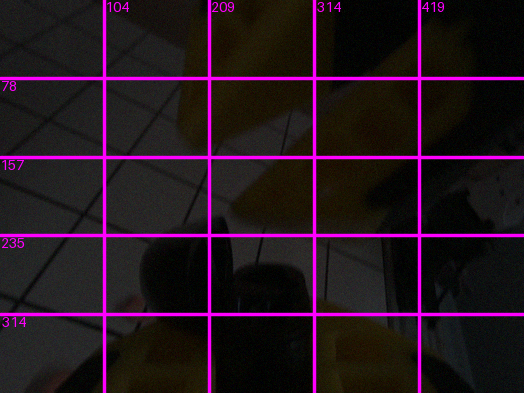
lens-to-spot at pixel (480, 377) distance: 17.5 in
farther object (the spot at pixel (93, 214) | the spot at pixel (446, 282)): The spot at pixel (446, 282)
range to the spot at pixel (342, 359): 2.8 in
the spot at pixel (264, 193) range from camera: 3.1 in
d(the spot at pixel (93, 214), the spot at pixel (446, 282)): 20.7 in
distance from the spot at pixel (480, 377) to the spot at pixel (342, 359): 20.4 in
